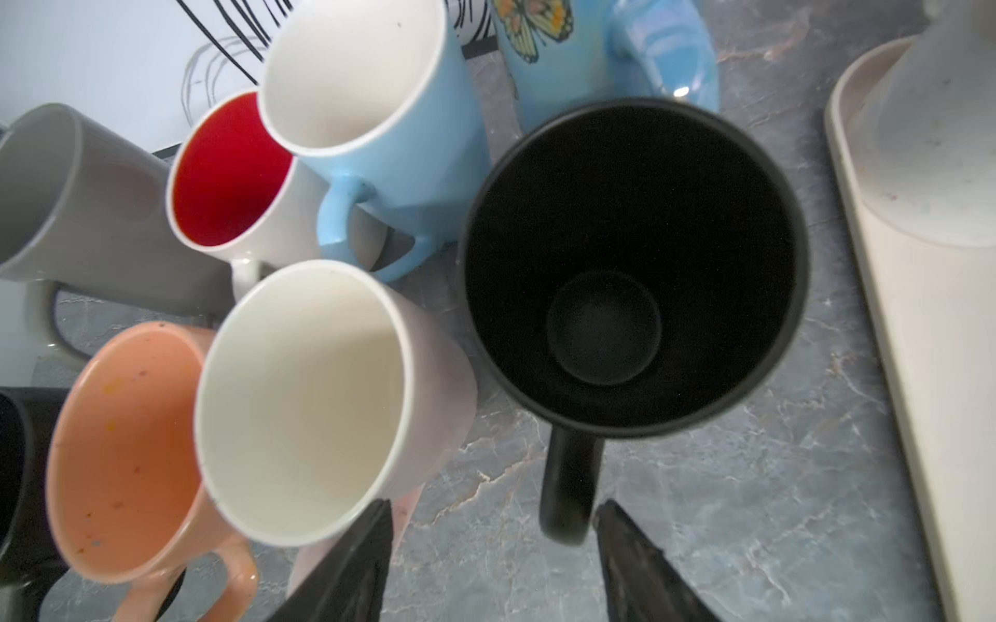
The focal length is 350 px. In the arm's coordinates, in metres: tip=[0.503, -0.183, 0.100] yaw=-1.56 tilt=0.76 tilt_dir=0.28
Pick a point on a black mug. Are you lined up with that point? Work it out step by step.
Black mug: at (576, 314)
Where the gripper would land, going straight down: (535, 468)
Gap right in the picture ≈ 0.026 m
Gap up in the picture ≈ 0.075 m
Picture right, in the arm's axes = (cos(yaw), sin(yaw)) = (cos(-1.56), sin(-1.56)) = (0.011, -1.000)
Picture up, in the arm's axes = (-sin(yaw), cos(yaw)) = (1.000, 0.011)
Move = gap right × picture right + gap up × picture up = 0.026 × (0.011, -1.000) + 0.075 × (1.000, 0.011) = (0.075, -0.025) m
New position = tip + move = (0.503, -0.183) + (0.075, -0.025) = (0.578, -0.208) m
Length of the move = √(0.075² + (-0.025)²) = 0.079 m
Lined up (within 0.02 m)? 0.079 ≥ 0.02, so no
